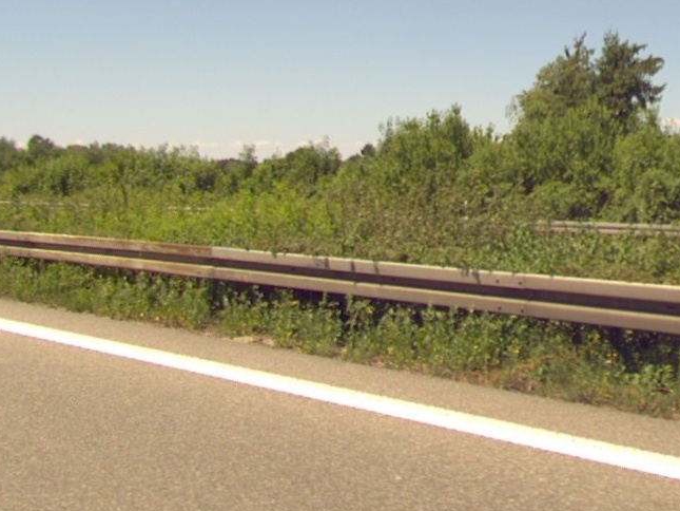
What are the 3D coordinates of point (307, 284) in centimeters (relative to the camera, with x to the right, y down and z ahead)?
(-25, 23, 930)

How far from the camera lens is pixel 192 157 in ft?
214

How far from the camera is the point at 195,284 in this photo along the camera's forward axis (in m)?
11.8

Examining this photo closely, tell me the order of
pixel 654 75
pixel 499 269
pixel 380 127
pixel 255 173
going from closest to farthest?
pixel 499 269
pixel 380 127
pixel 654 75
pixel 255 173

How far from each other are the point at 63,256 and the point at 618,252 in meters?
6.92

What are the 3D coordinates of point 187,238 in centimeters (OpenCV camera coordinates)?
(-161, -21, 1185)

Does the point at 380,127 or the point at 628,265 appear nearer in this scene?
the point at 628,265

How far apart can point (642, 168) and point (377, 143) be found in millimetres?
16572

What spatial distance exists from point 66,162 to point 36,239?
64788 millimetres

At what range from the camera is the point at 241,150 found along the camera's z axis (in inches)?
2341

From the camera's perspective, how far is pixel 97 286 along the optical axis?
42.8 feet

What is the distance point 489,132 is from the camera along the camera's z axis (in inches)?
1713

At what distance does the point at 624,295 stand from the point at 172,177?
58.8 metres

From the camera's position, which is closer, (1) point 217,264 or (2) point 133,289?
(1) point 217,264

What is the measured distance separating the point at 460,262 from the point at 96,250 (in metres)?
5.33

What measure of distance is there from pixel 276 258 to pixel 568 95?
65172 mm

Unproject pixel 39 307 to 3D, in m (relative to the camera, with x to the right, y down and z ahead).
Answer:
(-3.25, 0.53, 12.39)

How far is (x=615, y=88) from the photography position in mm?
56564

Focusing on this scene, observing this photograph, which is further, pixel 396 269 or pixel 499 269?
pixel 396 269

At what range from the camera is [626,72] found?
183 feet

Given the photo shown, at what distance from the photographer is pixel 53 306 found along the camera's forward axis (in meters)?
12.2

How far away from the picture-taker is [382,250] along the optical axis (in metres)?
9.01

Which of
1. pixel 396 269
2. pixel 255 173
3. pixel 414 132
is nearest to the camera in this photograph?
pixel 396 269
